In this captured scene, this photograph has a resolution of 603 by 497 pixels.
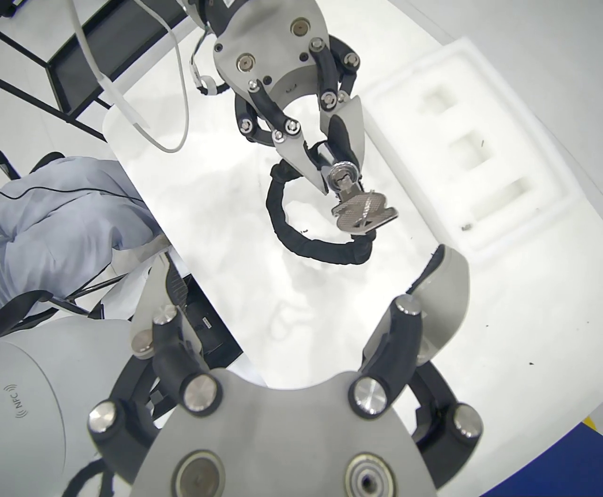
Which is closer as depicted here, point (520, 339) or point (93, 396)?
point (93, 396)

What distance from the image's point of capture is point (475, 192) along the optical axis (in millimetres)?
312

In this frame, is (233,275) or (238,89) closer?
(238,89)

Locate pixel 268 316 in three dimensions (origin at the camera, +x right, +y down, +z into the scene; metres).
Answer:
(-0.046, 0.132, 0.376)

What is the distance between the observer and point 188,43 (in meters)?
0.432

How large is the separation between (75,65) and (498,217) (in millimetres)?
1305

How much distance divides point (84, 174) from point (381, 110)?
0.738 meters

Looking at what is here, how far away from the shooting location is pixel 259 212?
39.3cm

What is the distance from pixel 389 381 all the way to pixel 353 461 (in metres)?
0.023

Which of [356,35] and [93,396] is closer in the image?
[93,396]

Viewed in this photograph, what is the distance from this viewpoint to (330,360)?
35.5 centimetres

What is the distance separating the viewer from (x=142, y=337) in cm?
7.9

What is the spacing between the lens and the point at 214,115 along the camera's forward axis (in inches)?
16.42

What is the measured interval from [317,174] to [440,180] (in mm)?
263

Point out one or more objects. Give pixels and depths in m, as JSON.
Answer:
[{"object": "chrome lock", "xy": [336, 171], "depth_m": 0.131}]

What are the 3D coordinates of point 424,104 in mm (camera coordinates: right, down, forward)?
(197, -203, 331)

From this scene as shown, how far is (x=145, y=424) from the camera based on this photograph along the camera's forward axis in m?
0.064

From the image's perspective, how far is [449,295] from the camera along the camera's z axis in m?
0.073
